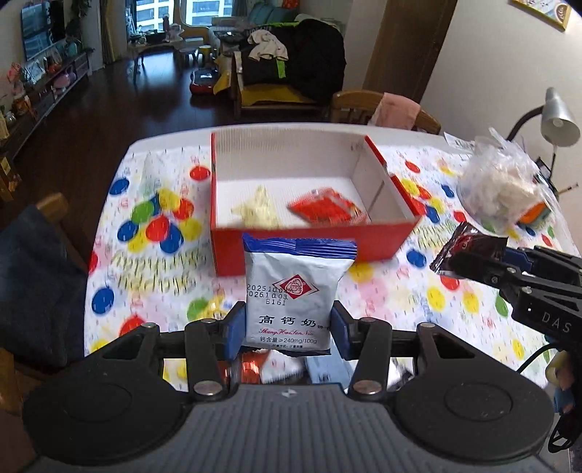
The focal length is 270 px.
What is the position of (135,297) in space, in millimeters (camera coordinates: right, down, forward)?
(-210, 76, 328)

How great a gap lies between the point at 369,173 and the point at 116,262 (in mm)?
449

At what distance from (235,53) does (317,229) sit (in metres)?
1.863

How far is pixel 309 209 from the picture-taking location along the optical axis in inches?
17.48

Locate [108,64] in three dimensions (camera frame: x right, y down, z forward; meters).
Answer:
(-2.916, -2.885, 2.984)

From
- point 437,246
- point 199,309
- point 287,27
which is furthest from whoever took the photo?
point 287,27

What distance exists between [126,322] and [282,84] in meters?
2.005

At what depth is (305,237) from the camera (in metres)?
0.317

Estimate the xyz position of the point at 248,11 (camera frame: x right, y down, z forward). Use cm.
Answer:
(-63.9, -371.8, 317.2)

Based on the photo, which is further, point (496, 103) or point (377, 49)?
point (377, 49)

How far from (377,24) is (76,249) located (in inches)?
95.13

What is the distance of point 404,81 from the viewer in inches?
84.40

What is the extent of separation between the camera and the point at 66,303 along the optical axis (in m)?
0.408

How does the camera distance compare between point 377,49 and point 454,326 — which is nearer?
point 454,326

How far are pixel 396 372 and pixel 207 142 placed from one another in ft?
1.862

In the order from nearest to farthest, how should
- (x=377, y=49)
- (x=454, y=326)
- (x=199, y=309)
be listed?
(x=199, y=309), (x=454, y=326), (x=377, y=49)

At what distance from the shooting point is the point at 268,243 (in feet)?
0.473

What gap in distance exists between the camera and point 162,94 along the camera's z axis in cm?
226.7

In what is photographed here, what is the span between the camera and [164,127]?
1.877m

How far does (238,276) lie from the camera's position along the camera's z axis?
373mm

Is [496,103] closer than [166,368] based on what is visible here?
No

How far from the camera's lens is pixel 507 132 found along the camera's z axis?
768 mm

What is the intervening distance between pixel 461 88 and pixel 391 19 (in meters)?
1.276
